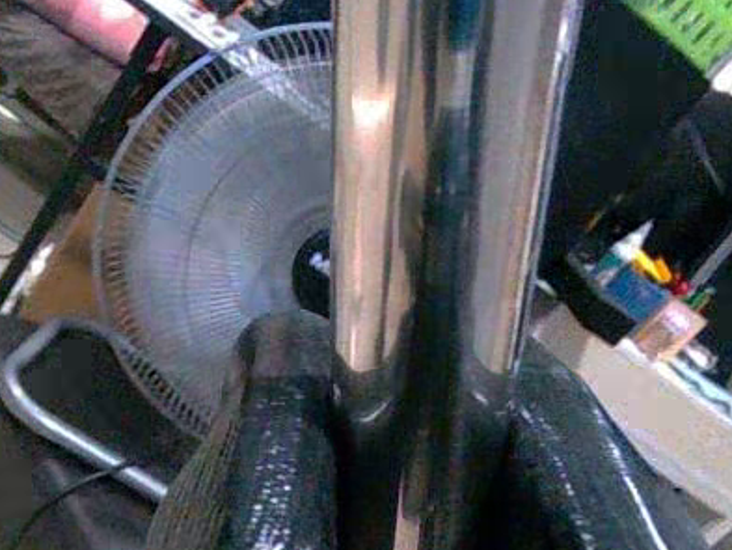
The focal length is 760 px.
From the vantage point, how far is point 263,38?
73.1 centimetres

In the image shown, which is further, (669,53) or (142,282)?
(669,53)

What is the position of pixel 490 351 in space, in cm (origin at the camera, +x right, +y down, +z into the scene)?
(1.1, 0.7, 6.7)

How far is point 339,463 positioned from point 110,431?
80.8cm

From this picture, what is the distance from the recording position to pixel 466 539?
3.07 inches

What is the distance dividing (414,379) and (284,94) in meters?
0.718

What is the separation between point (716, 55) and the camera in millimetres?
1007

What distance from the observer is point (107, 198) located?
0.743 meters

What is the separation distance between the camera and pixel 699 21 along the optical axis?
0.983 metres

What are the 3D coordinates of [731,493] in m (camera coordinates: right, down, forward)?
(0.586, 0.352, 1.228)

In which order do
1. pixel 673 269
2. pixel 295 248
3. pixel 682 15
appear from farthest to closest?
pixel 673 269, pixel 682 15, pixel 295 248

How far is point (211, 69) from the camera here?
0.742 meters

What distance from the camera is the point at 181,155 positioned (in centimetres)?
74.7

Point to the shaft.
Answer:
(453, 142)

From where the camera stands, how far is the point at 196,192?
0.751 m

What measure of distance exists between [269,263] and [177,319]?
11.1 centimetres

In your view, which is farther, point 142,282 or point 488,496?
point 142,282

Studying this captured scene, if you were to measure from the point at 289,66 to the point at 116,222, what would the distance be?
0.768 ft
